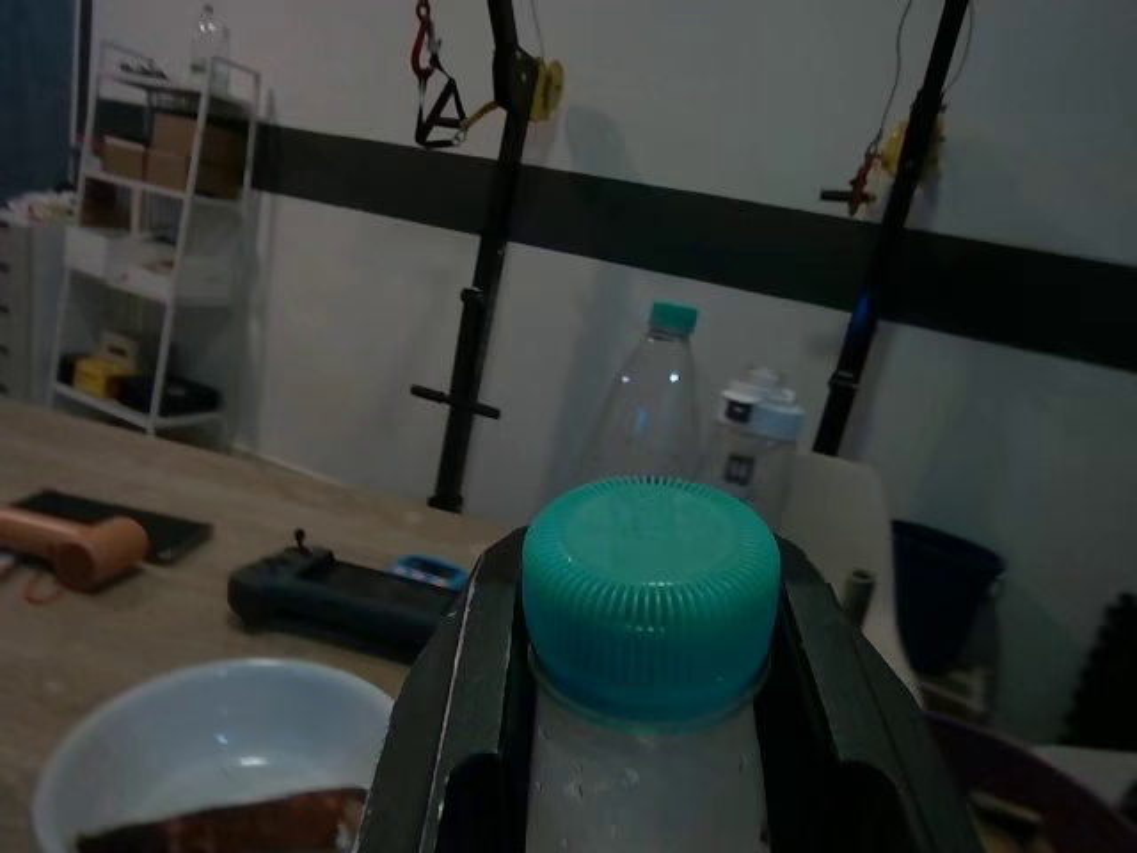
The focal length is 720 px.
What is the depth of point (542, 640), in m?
0.072
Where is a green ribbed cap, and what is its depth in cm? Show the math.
Location: (649, 573)
Endpoints: (523, 599), (777, 599)
Span in pixels = 777 - 523 = 254 px
Physical span ≈ 2.6 cm
Distance = focal length * physical span / span in pixels = 720 * 2.6 / 254 = 7.4 cm
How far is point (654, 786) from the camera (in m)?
0.071
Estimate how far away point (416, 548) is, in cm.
71.2
